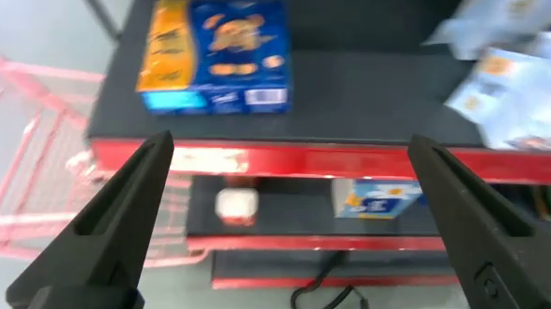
depth excess of the spot at 338,34 over the spot at 302,141: 3.3 inches
line length the small jar at 237,205 to the blue box at 216,55: 15.8 inches
the carton at 373,196 depth (from camera): 24.4 inches
